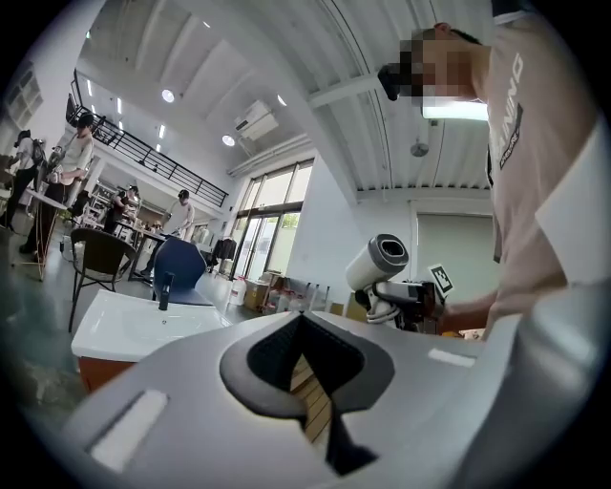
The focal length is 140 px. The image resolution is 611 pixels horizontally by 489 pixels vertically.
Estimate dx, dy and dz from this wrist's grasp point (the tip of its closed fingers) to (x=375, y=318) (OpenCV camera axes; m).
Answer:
(0.109, 0.069, 0.093)

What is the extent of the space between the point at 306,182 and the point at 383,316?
427.1cm

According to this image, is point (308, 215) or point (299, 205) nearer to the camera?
point (308, 215)

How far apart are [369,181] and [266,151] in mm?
3845

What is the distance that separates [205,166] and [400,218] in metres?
6.549

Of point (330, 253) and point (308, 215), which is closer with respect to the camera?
point (330, 253)

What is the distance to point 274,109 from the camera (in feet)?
10.961

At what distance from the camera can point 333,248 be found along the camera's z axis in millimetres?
2711

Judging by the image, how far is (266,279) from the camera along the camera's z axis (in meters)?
2.803

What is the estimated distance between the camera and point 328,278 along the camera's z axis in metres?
2.590

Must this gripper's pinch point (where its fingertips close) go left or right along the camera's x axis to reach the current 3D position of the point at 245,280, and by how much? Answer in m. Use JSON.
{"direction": "left", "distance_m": 1.091}

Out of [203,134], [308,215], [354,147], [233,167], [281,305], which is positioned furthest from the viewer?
[233,167]

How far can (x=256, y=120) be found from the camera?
3613mm

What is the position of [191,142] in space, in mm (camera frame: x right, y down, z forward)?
(-4185, -3741, 3928)

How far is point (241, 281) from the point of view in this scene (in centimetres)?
245.2

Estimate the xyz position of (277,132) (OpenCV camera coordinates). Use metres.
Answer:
(-0.883, -3.741, 4.146)

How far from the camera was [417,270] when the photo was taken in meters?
1.922

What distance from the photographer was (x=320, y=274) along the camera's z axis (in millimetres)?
2699

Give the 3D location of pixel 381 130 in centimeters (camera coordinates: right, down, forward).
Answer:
(94.8, -136.9, 136.7)

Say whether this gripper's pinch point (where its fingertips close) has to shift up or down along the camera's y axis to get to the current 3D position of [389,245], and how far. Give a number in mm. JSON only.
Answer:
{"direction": "up", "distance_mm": 48}

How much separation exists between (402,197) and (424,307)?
2702mm

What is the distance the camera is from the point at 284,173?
15.514 feet

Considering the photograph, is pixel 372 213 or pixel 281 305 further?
pixel 372 213

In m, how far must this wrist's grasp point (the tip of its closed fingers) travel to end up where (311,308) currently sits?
1.989

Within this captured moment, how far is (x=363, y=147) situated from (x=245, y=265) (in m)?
4.218

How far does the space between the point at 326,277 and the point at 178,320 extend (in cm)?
237.0

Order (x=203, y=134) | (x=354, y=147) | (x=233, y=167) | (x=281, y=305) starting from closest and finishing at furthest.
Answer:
(x=354, y=147) < (x=281, y=305) < (x=203, y=134) < (x=233, y=167)
